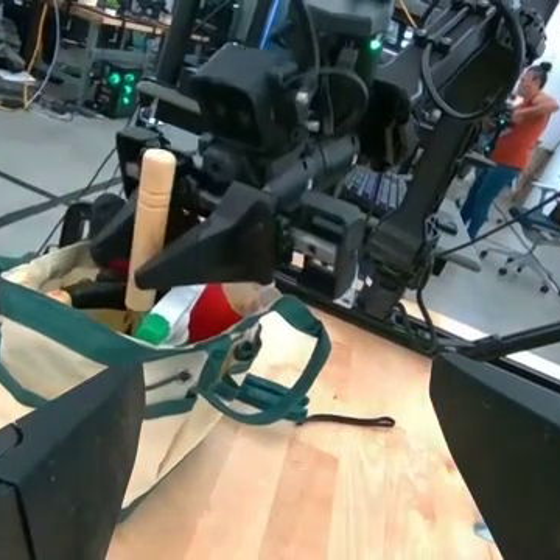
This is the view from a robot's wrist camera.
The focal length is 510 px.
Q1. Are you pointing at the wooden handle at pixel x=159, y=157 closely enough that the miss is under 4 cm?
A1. No.

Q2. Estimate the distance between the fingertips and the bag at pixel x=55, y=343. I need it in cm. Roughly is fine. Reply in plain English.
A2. Measured from the fingertips, the bag at pixel x=55, y=343 is 16 cm away.

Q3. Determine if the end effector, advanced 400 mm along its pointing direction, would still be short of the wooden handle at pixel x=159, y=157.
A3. No.

